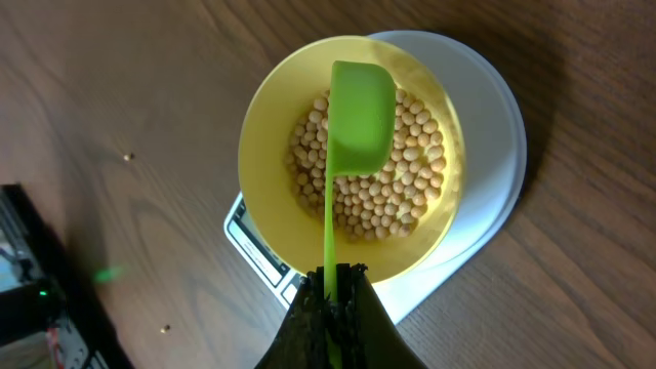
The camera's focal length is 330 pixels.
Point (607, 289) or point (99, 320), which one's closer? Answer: point (607, 289)
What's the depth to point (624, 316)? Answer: approximately 0.177 meters
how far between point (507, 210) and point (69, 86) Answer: approximately 0.504 meters
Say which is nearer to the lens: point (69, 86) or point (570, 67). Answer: point (570, 67)
